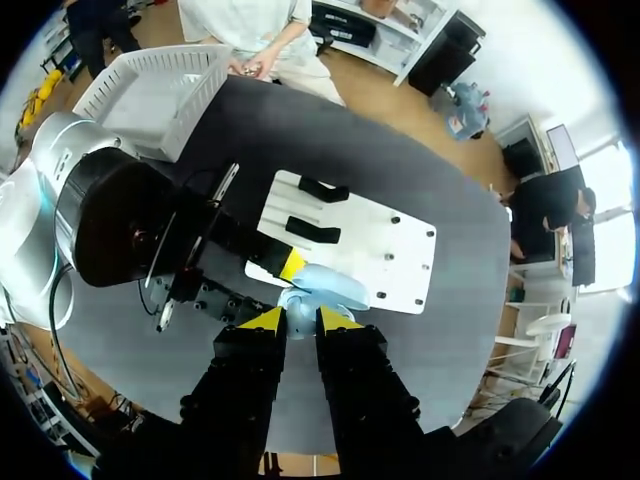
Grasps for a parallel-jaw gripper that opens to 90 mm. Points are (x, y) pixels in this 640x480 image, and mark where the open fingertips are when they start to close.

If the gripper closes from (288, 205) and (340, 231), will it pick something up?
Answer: No

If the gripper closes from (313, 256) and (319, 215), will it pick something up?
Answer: No

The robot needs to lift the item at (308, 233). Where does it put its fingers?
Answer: [[283, 214], [336, 248]]

